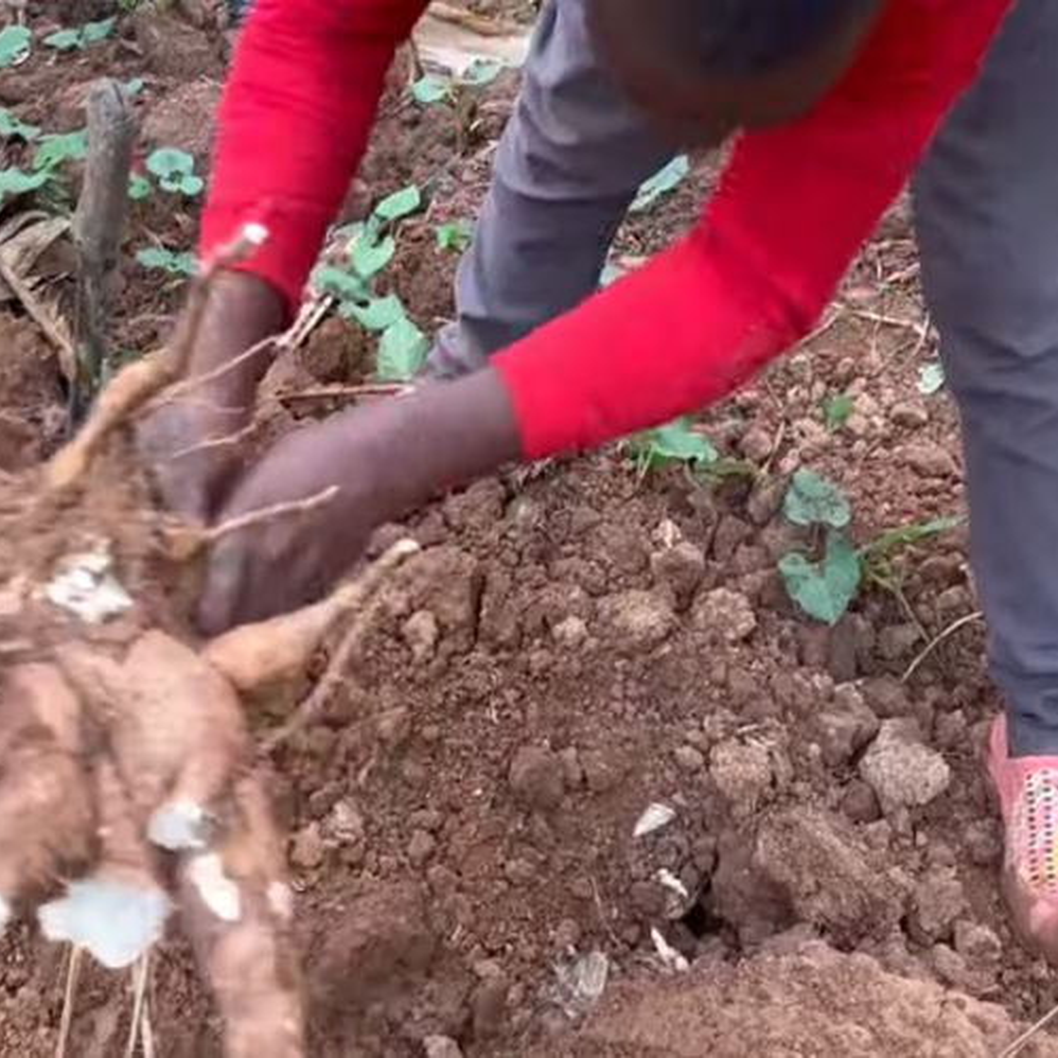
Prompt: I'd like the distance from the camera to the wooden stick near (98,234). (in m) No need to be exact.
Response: 2.57

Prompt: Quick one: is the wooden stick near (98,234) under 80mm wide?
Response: yes

